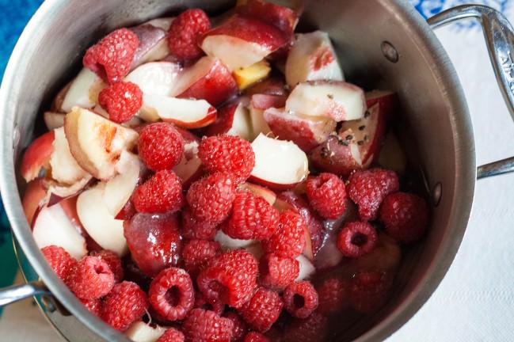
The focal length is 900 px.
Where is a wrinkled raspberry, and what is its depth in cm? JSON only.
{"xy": [230, 278], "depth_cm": 35.0}
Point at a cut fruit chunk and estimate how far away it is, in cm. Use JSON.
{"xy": [328, 100], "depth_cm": 40.3}
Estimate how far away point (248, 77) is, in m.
0.42
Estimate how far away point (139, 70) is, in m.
0.41
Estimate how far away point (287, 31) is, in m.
0.42
